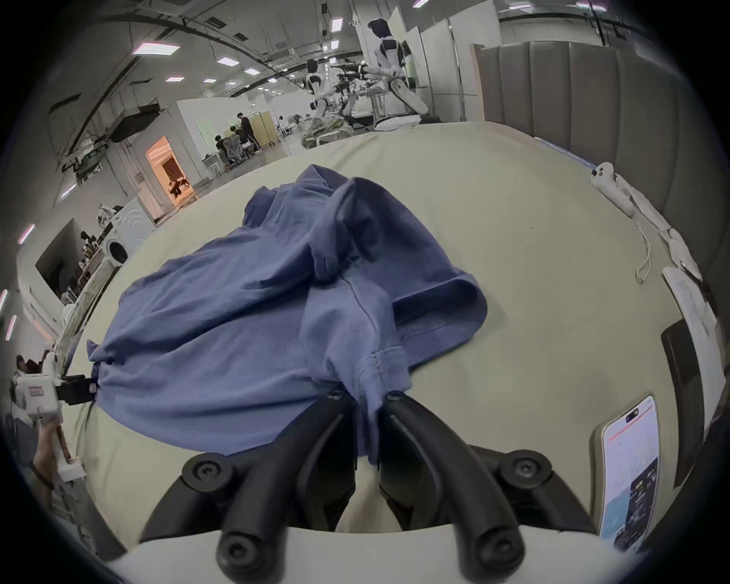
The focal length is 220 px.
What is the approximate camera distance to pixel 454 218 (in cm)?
20.3

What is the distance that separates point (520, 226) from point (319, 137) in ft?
4.339

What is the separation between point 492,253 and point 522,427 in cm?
13.6

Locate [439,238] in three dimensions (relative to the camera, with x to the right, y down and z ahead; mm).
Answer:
(68, -49, 187)

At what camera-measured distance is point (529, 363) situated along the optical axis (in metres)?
0.101

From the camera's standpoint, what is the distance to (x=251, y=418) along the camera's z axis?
104 millimetres

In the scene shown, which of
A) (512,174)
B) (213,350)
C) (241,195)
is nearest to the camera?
(213,350)

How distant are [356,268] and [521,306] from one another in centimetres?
12.0

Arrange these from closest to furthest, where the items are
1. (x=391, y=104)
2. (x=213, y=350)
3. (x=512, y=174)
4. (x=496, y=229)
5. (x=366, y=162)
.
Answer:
1. (x=213, y=350)
2. (x=496, y=229)
3. (x=512, y=174)
4. (x=366, y=162)
5. (x=391, y=104)

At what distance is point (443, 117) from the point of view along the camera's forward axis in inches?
103.92

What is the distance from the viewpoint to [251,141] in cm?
534.8

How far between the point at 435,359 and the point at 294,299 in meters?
0.105

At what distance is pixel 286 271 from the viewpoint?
151 mm

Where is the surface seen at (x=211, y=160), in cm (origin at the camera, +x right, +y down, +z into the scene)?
(-463.4, -401.0, 467.3)

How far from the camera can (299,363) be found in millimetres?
120

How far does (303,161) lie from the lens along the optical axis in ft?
1.795

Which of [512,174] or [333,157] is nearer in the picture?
[512,174]

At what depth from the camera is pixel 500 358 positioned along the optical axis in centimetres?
10.9

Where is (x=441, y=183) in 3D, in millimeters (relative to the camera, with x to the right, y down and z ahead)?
(105, -150, 262)

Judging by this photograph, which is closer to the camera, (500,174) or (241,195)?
(500,174)

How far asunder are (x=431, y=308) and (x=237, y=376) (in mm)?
132

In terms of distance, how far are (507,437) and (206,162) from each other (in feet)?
25.541

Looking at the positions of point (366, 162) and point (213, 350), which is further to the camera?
point (366, 162)
